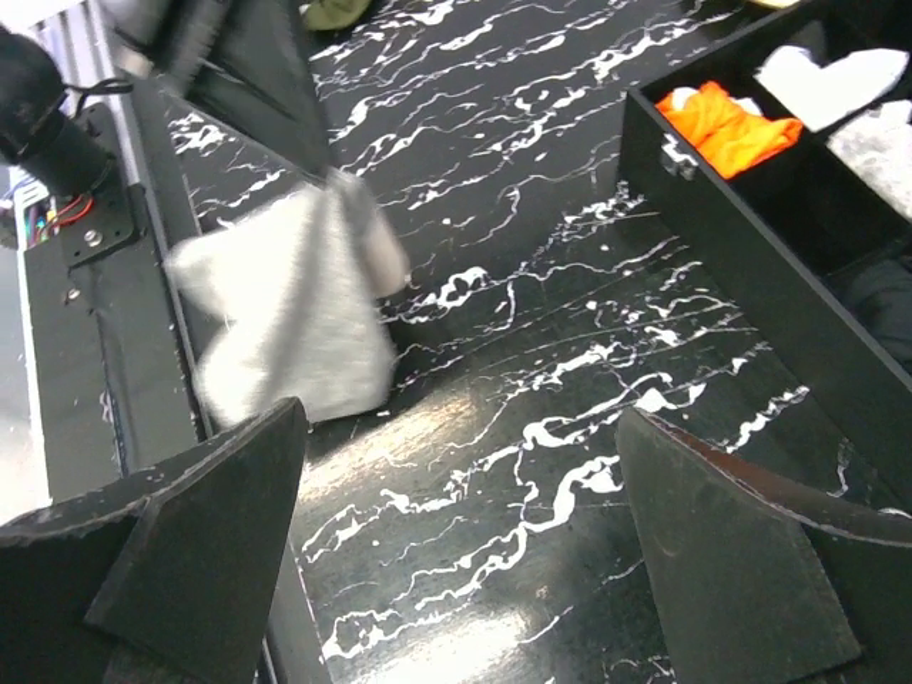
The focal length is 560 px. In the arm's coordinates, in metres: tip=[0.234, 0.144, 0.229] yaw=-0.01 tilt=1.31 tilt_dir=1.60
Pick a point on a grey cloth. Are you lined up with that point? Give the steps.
Grey cloth: pixel (289, 278)
Going straight down, the gripper lands at: (510, 529)
Error right in the picture ~ -0.108 m
Error up in the picture ~ 0.121 m
Picture right, in the arm's axes = (cos(yaw), sin(yaw)) = (cos(-0.01), sin(-0.01)) = (1.000, -0.010)
Picture up, in the arm's axes = (-sin(yaw), cos(yaw)) = (0.010, 1.000)
Move = error right * picture right + error up * picture up = -0.108 * (1.000, -0.010) + 0.121 * (0.010, 1.000) = (-0.107, 0.122) m
Target = tip + move = (0.234, 0.144) + (-0.107, 0.122) = (0.127, 0.266) m
Distance to move = sqrt((-0.107)**2 + 0.122**2) = 0.162 m
Lined up (within 0.02 m)? 0.162 >= 0.02, so no
